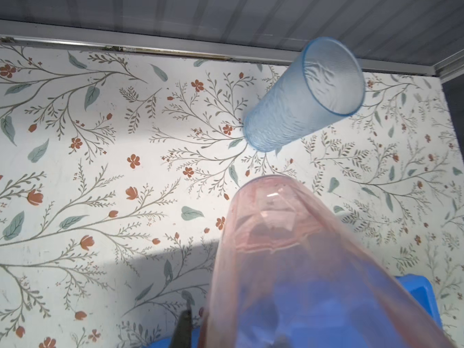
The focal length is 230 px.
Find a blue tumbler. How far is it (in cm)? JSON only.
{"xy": [303, 99], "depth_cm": 23.5}
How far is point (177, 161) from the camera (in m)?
0.320
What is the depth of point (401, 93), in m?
0.489
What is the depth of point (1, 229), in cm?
24.9
